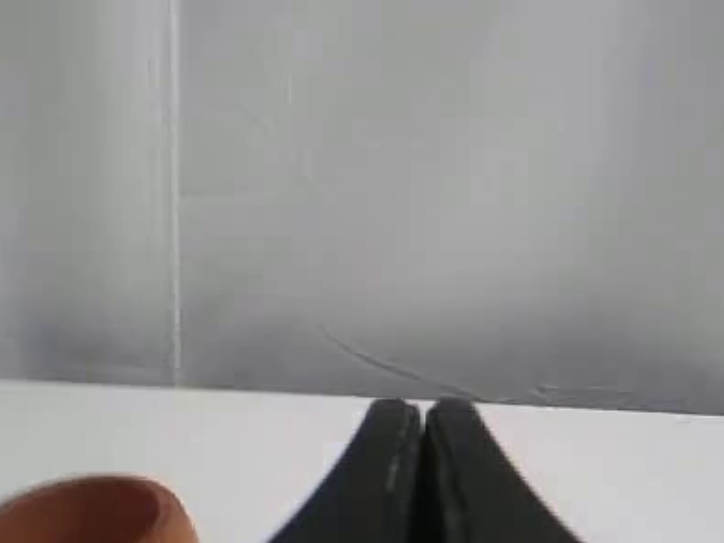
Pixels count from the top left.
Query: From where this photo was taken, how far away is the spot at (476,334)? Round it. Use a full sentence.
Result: The range from the camera to the spot at (476,334) is 81 cm.
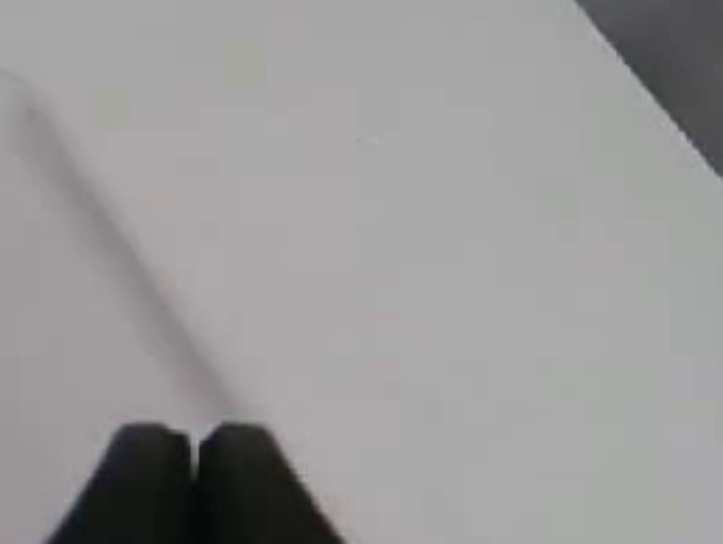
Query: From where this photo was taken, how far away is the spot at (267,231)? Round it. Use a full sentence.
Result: The range from the camera to the spot at (267,231) is 51 cm.
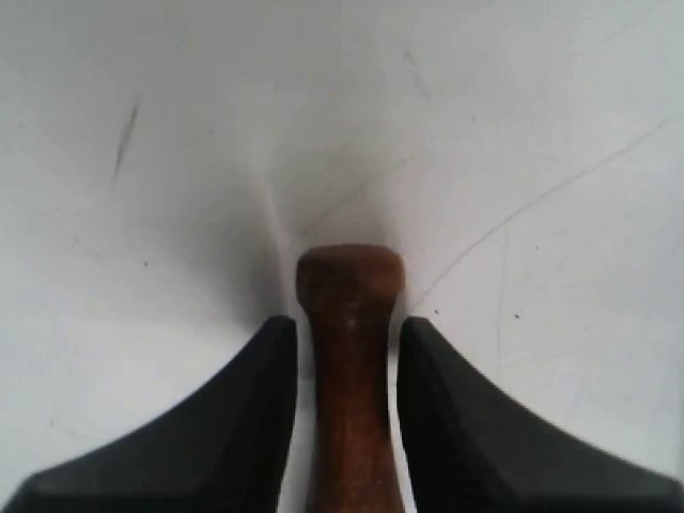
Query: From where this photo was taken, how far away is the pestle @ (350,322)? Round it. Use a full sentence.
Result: The range from the camera to the pestle @ (350,322) is 11 cm.
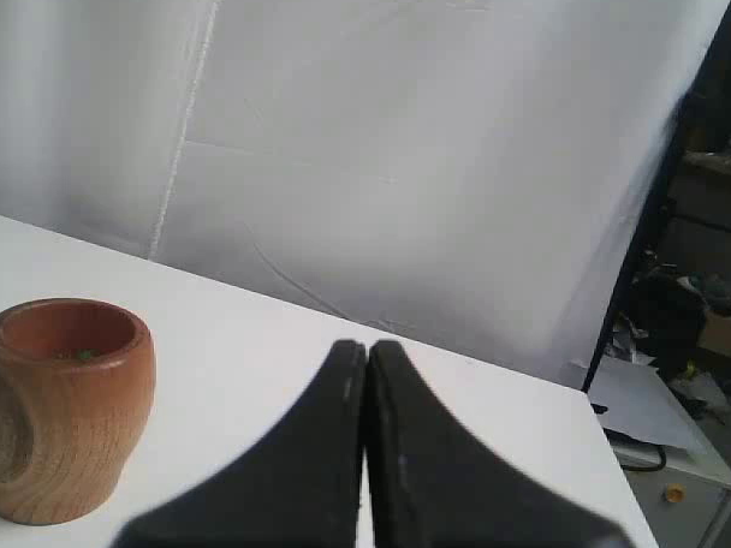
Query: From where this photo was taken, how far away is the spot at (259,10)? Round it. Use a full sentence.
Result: The range from the camera to the spot at (259,10) is 73 cm.
